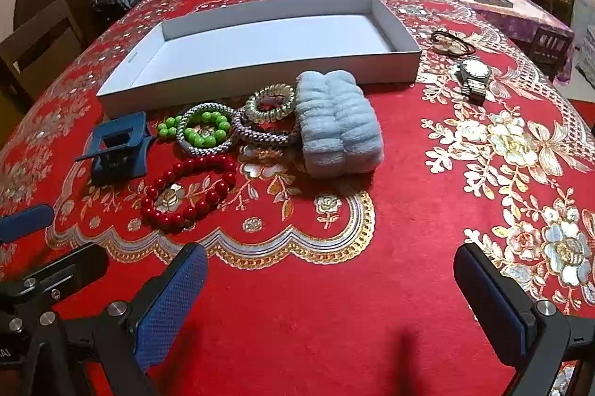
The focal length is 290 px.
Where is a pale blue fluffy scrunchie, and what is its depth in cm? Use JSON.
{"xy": [341, 135], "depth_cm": 17.4}
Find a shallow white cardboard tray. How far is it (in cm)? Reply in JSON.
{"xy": [233, 50], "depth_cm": 33.2}
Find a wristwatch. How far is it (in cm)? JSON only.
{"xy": [475, 73], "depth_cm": 26.3}
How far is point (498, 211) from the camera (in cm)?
17.0
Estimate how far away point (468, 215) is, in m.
0.17
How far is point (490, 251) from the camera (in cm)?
15.1
